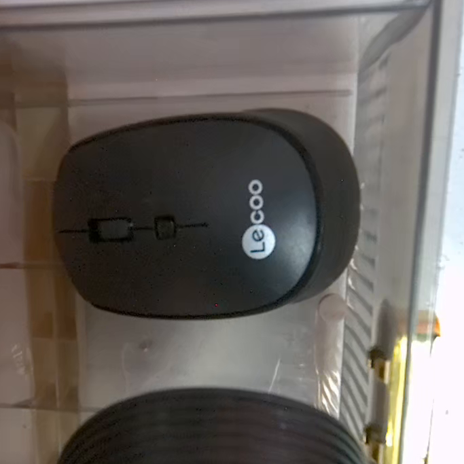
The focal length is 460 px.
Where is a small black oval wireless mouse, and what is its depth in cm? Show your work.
Pixel: (206, 210)
Edge pixels: (54, 229), (358, 203)
Size in pixels = sqrt((358 - 54)^2 + (229 - 203)^2) = 305 px
Real size ≈ 9.6 cm
Depth = focal length * real size / size in pixels = 460 * 9.6 / 305 = 14.5 cm
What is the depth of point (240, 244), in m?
0.132
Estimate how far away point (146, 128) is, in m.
0.136
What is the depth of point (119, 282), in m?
0.146
